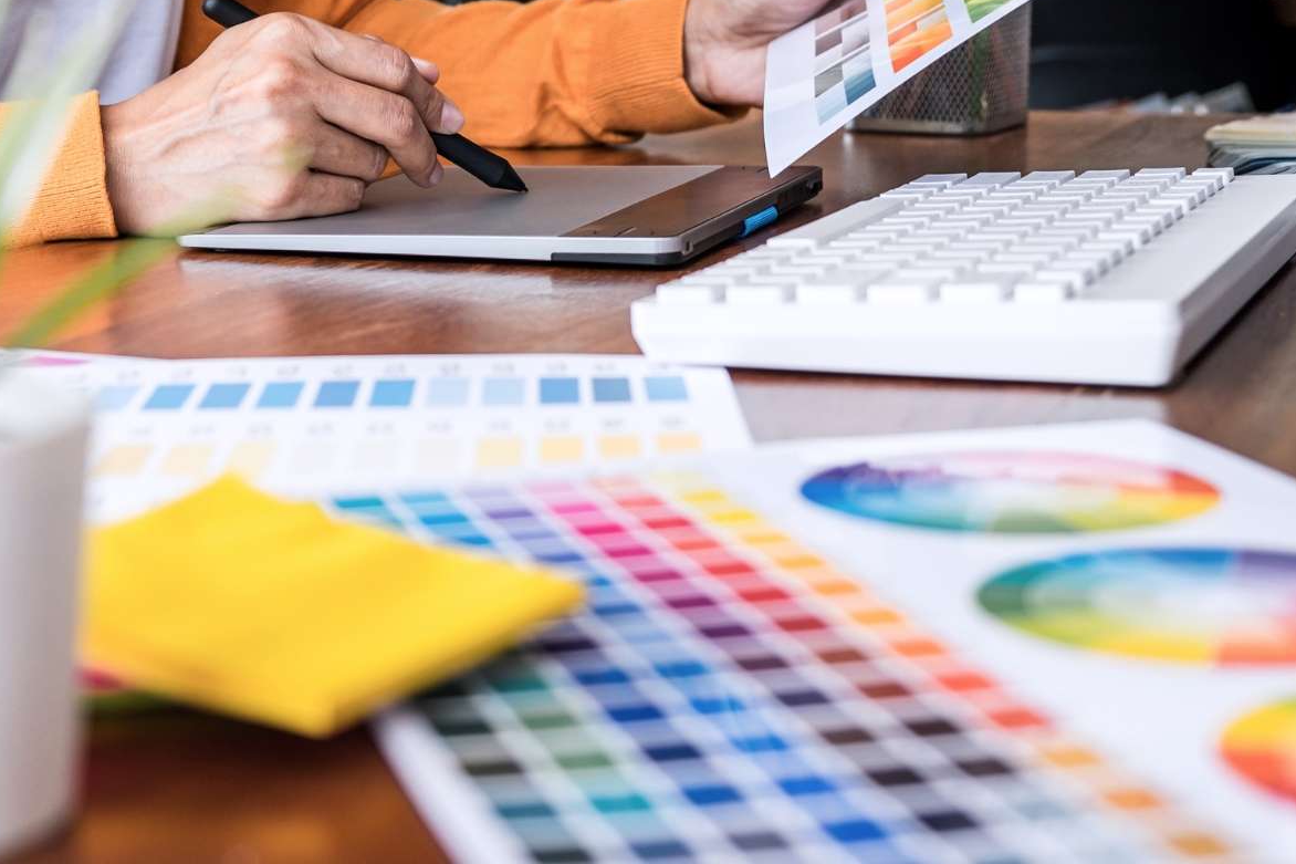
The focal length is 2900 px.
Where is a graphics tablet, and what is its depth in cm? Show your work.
Position in the image: (545, 211)
Edge pixels: (183, 238), (819, 186)
Size in the image = √((819 − 183)² + (238 − 186)²) = 638 px
Actual size ≈ 26.0 cm
Distance from the camera = focal length × actual size / size in the image = 2900 × 26.0 / 638 = 118.2 cm
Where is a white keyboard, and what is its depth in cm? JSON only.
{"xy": [995, 276], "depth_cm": 88.8}
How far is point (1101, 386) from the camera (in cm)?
86.6
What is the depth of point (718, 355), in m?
0.899
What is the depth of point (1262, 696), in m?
0.621
